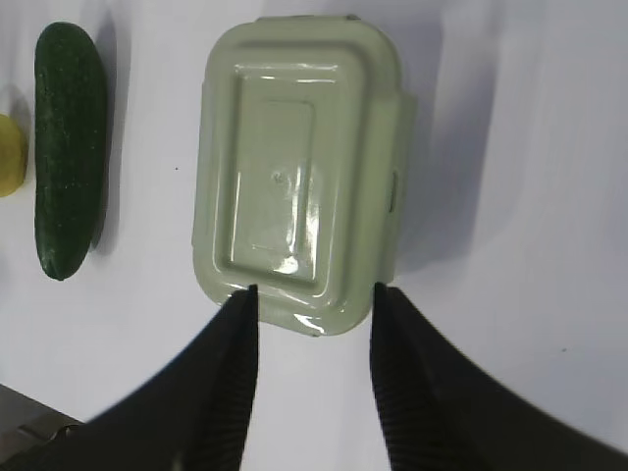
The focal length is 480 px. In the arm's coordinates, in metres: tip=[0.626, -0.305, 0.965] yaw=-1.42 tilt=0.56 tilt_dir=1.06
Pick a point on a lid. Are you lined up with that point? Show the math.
Lid: pixel (306, 120)
Going straight down, the gripper lands at: (430, 240)
Error right in the picture ≈ -0.042 m
Error up in the picture ≈ 0.059 m
Picture right, in the arm's axes = (cos(yaw), sin(yaw)) = (cos(-1.42), sin(-1.42)) = (0.150, -0.989)
Picture up, in the arm's axes = (-sin(yaw), cos(yaw)) = (0.989, 0.150)
Move = error right * picture right + error up * picture up = -0.042 * (0.150, -0.989) + 0.059 * (0.989, 0.150) = (0.052, 0.050) m
New position = tip + move = (0.626, -0.305) + (0.052, 0.050) = (0.678, -0.255) m
Length of the move = sqrt(0.052^2 + 0.050^2) = 0.072 m
Lined up (within 0.02 m)? 0.072 >= 0.02, so no
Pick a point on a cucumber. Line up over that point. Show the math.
Cucumber: pixel (71, 80)
Going straight down, the gripper lands at: (430, 240)
Error right in the picture ≈ -0.226 m
Error up in the picture ≈ 0.095 m
Picture right, in the arm's axes = (cos(yaw), sin(yaw)) = (cos(-1.42), sin(-1.42)) = (0.150, -0.989)
Picture up, in the arm's axes = (-sin(yaw), cos(yaw)) = (0.989, 0.150)
Move = error right * picture right + error up * picture up = -0.226 * (0.150, -0.989) + 0.095 * (0.989, 0.150) = (0.060, 0.238) m
New position = tip + move = (0.626, -0.305) + (0.060, 0.238) = (0.686, -0.067) m
Length of the move = sqrt(0.060^2 + 0.238^2) = 0.245 m
Already lined up (within 0.02 m)? 0.245 >= 0.02, so no
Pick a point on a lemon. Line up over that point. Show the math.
Lemon: pixel (12, 137)
Going straight down, the gripper lands at: (430, 240)
Error right in the picture ≈ -0.317 m
Error up in the picture ≈ 0.062 m
Picture right, in the arm's axes = (cos(yaw), sin(yaw)) = (cos(-1.42), sin(-1.42)) = (0.150, -0.989)
Picture up, in the arm's axes = (-sin(yaw), cos(yaw)) = (0.989, 0.150)
Move = error right * picture right + error up * picture up = -0.317 * (0.150, -0.989) + 0.062 * (0.989, 0.150) = (0.014, 0.323) m
New position = tip + move = (0.626, -0.305) + (0.014, 0.323) = (0.640, 0.018) m
Length of the move = sqrt(0.014^2 + 0.323^2) = 0.323 m
Already lined up (within 0.02 m)? 0.323 >= 0.02, so no
